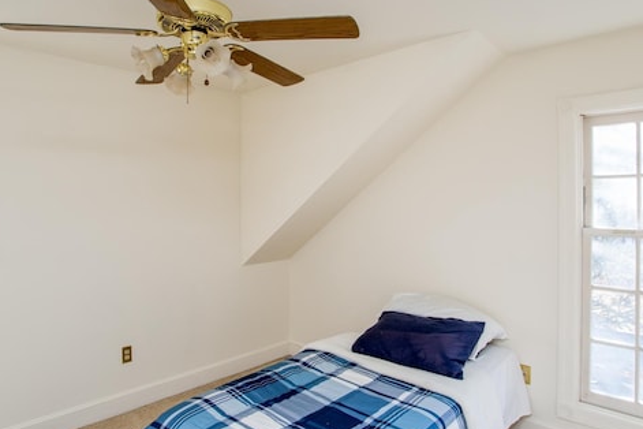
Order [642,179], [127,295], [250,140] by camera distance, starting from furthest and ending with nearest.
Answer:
[250,140]
[127,295]
[642,179]

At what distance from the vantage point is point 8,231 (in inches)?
92.2

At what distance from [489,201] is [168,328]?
2.37m

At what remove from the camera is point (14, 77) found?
2318mm

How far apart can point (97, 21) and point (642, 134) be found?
2.81 meters

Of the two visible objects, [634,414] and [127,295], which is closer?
[634,414]

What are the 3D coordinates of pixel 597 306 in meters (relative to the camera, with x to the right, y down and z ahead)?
(1.52, 0.51, 2.36)

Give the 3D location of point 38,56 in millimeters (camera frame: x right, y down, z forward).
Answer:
(-1637, -915, 2394)

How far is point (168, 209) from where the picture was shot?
9.92ft

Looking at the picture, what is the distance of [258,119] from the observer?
10.9 feet

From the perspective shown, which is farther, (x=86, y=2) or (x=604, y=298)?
(x=604, y=298)

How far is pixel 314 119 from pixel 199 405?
190 centimetres

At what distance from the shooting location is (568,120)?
7.60ft

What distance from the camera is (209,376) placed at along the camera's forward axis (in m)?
3.30

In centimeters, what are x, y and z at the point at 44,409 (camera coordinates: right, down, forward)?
(-164, 115, 249)

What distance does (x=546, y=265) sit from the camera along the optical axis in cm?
242

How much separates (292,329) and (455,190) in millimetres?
1988

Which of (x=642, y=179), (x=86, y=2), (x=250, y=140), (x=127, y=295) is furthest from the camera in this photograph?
(x=250, y=140)

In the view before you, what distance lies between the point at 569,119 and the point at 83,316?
3095 millimetres

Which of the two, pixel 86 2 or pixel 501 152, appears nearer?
pixel 86 2

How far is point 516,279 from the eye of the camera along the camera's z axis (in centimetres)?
254

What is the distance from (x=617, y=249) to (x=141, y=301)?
293cm

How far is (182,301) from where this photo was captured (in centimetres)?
313
